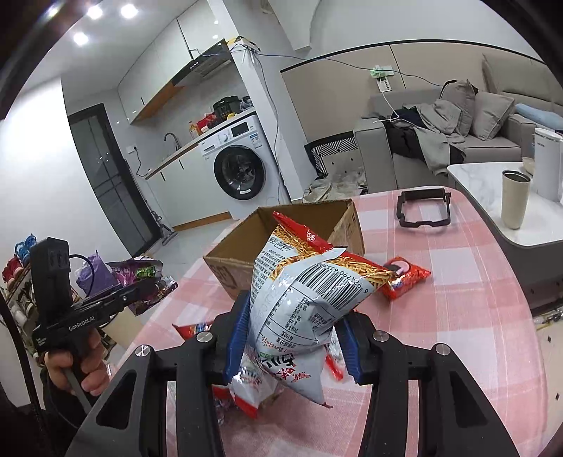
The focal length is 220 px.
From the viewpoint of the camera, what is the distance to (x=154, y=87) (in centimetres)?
190.0

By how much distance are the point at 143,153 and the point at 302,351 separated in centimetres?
384.3

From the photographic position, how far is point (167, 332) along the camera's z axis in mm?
420

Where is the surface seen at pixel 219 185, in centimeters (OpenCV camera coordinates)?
(-87.0, -69.1, 242.7)

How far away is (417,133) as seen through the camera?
1201mm

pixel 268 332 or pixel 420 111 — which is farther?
pixel 420 111

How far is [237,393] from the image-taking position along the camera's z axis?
178mm

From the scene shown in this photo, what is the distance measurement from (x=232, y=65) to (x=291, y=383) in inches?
122.58

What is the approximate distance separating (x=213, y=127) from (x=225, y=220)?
1.227 metres

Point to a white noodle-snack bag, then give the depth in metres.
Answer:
(303, 302), 0.084 metres

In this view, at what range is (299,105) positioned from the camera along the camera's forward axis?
2163 millimetres

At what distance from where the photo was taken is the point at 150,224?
9.500 ft

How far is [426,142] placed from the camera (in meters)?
1.156

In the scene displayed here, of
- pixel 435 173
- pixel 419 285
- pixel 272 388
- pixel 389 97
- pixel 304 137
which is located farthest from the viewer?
pixel 304 137

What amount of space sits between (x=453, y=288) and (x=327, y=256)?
0.970 ft

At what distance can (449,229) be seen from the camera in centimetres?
36.6

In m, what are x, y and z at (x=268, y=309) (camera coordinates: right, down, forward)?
(-0.010, 0.029, 0.091)

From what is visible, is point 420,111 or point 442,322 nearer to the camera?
point 442,322
